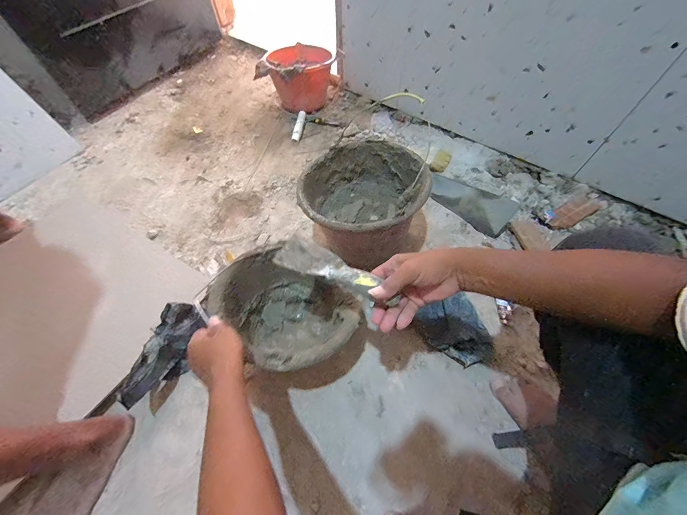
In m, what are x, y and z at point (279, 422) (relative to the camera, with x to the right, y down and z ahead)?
(-0.124, 0.322, 0.562)

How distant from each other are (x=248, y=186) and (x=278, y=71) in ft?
1.341

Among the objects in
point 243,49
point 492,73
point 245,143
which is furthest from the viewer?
point 243,49

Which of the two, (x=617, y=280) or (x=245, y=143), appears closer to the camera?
(x=617, y=280)

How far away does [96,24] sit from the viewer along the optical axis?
102.2 centimetres

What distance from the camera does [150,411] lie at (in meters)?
0.578

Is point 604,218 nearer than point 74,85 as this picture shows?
Yes

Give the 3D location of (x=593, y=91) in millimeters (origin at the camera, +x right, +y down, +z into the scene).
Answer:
(591, -394, 683)

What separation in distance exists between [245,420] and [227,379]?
58 mm

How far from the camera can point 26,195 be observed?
0.912 metres

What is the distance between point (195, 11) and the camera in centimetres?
124.9

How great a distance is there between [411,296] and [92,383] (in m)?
0.646

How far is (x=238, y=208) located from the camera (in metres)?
0.862

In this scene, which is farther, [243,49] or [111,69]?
[243,49]

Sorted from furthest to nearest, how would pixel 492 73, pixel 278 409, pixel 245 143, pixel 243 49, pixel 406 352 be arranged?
pixel 243 49 → pixel 245 143 → pixel 492 73 → pixel 406 352 → pixel 278 409

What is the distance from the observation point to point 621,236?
79.3cm

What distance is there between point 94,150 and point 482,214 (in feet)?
4.316

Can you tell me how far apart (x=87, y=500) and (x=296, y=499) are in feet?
1.144

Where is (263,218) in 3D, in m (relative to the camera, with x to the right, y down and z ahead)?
(-0.232, -0.112, 0.833)

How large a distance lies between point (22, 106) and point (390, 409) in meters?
1.350

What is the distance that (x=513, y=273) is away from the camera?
13.50 inches

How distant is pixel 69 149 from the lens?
0.996 metres

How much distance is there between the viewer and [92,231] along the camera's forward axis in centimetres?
80.2
